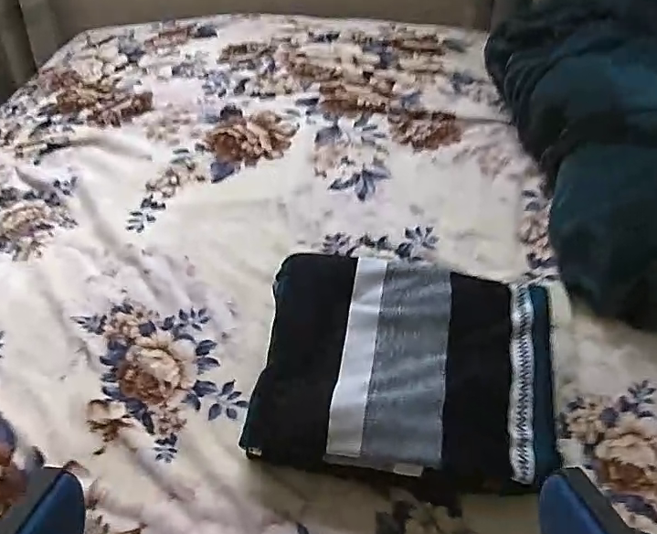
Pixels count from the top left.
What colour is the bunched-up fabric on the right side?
It is a dark teal.
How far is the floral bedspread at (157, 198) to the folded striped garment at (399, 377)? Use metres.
0.465m or so.
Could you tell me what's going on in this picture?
A neatly folded striped piece of fabric lies on a surface covered with a flowery cloth, which looks like a bed. A bunched-up heap of soft fabric sits at the upper right, and the tips of a gripper poke in at the bottom corners.
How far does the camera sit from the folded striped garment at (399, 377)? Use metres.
It's 0.503m away.
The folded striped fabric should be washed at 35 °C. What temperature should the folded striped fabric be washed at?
35 °C
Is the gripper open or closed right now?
The gripper is open.
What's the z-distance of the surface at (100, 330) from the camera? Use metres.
The surface at (100, 330) sits about 0.604m away.
